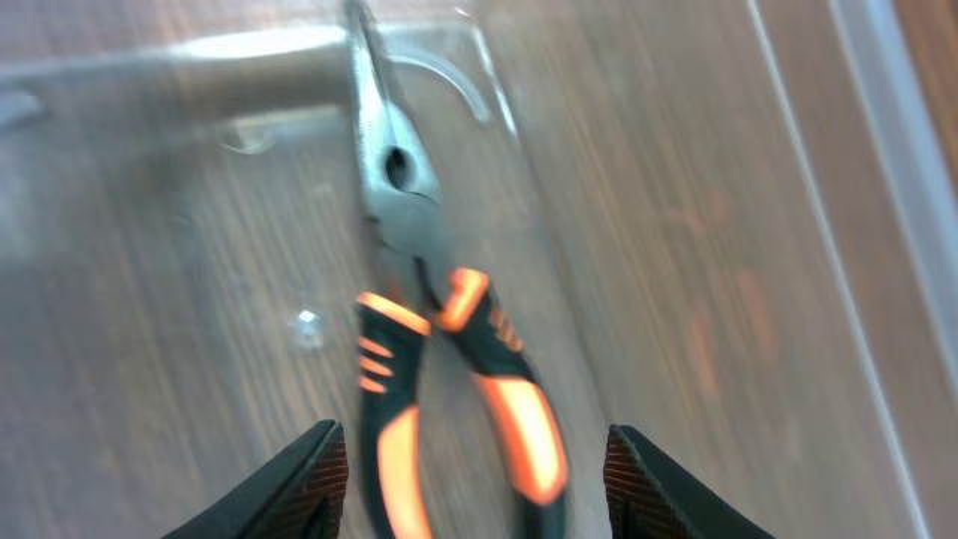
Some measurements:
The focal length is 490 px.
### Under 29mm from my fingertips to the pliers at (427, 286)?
No.

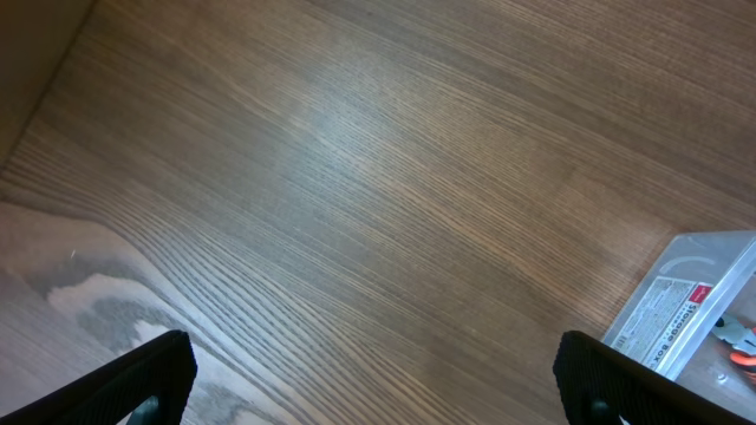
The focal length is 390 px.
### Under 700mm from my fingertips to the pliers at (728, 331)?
Yes.

